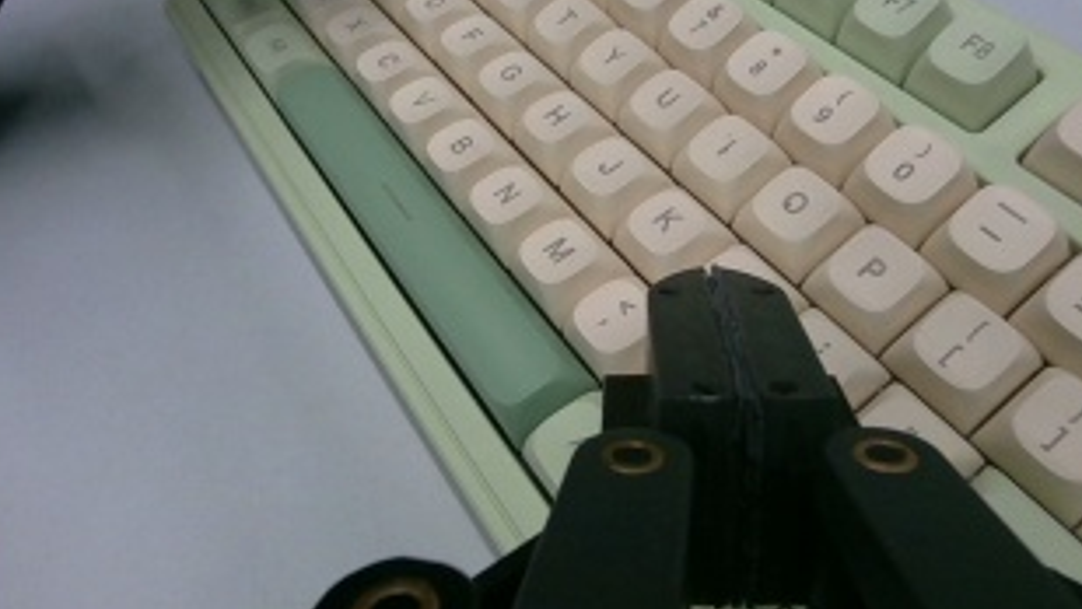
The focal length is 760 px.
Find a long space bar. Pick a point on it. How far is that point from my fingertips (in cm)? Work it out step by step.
Where the fingertips would meet: pixel (703, 327), depth ≈ 11.2 cm
Long space bar: pixel (526, 379), depth ≈ 13.1 cm
Ahead = object depth − fingertip depth = 13.1 − 11.2 = 1.9 cm
Right of the fingertips ≈ -2.9 cm
Down from the fingertips ≈ 1.0 cm
Total distance = √(ahead² + right² + down²) = √(1.9² + (-2.9)² + 1.0²) = 3.6 cm
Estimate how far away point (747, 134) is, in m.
0.147
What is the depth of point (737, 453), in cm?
7.3
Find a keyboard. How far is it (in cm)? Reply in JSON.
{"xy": [597, 82], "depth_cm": 16.4}
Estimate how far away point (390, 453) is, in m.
0.158
